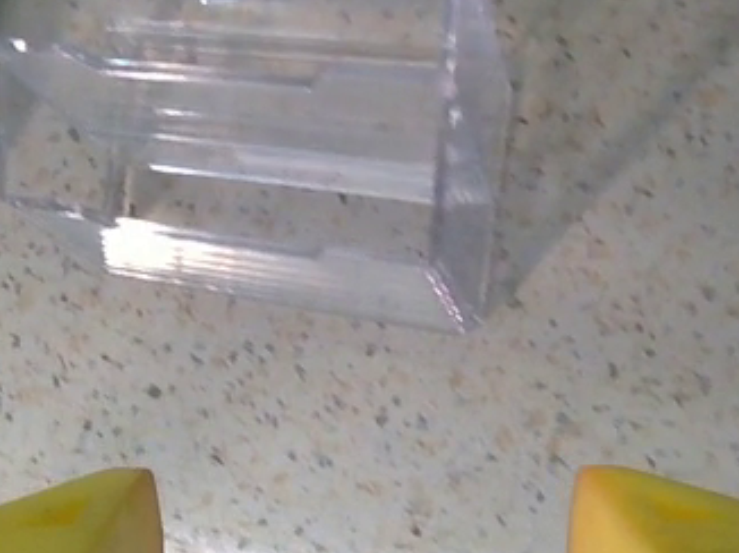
Query: Give me the range from the camera to the surface at 515,295. Tell me briefly.
Result: From the lens, the surface at 515,295 is about 20.8 centimetres away.
Query: Range to the surface at 415,14? Tell me briefly.
Result: The distance from the camera to the surface at 415,14 is 21.1 centimetres.
Query: For this image, determine the depth of the surface at 731,223. Tell me briefly.
Result: Looking through the camera, the surface at 731,223 is about 19.3 centimetres away.
